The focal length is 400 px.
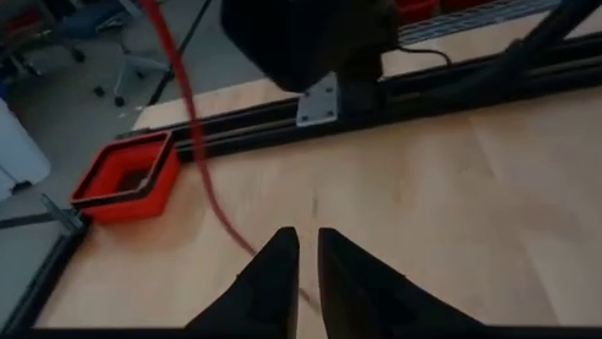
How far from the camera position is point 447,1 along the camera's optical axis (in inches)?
63.84

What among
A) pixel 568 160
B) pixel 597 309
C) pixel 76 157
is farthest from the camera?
pixel 76 157

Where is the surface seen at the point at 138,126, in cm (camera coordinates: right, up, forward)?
(-27.4, 7.2, 64.9)

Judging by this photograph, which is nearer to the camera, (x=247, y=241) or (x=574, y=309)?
(x=574, y=309)

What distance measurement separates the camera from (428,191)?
386 millimetres

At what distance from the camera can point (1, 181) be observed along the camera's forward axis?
6.867ft

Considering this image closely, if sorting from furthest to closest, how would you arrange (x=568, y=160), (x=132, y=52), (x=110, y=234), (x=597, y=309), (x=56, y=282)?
(x=132, y=52), (x=110, y=234), (x=56, y=282), (x=568, y=160), (x=597, y=309)

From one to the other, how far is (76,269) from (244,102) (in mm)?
326

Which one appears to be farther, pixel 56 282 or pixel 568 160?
pixel 56 282

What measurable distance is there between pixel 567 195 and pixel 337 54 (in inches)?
12.84

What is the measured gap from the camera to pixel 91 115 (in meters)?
2.661

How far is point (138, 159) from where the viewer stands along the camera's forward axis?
52.2 centimetres

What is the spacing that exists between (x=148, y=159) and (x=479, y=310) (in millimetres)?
419

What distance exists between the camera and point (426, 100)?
459 mm

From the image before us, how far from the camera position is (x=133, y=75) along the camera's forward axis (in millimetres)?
2892

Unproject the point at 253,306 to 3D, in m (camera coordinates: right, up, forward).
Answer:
(-0.008, -0.022, 0.063)

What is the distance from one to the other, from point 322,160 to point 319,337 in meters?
0.209

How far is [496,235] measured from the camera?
0.333 m

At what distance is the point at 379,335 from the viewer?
0.203 feet

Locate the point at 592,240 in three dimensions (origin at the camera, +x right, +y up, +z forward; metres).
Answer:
(0.219, -0.054, 0.310)

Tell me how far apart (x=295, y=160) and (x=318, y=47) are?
0.384 m

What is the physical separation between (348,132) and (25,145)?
90.13 inches

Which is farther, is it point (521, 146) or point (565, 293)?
point (521, 146)
